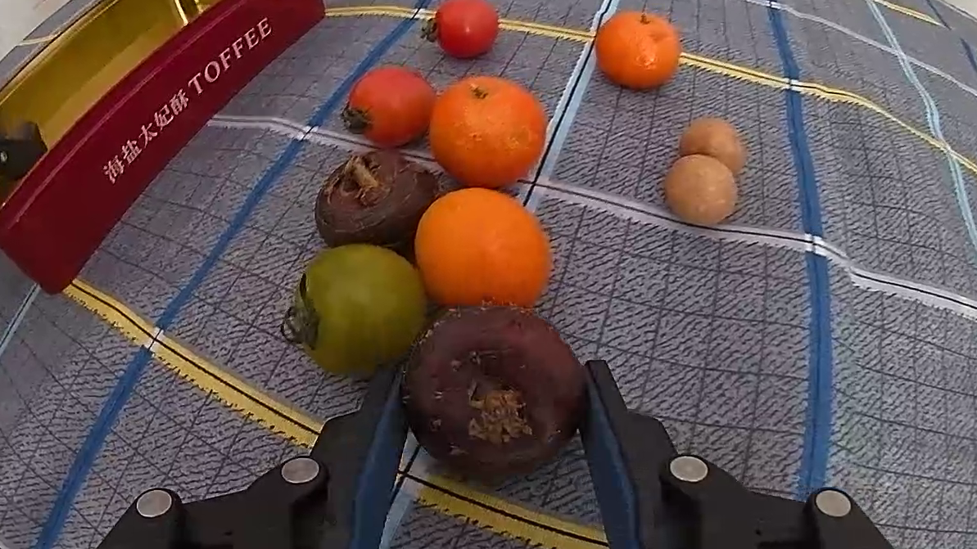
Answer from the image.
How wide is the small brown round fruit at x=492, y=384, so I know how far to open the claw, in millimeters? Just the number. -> 39
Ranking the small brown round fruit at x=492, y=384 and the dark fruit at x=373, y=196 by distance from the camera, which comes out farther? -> dark fruit
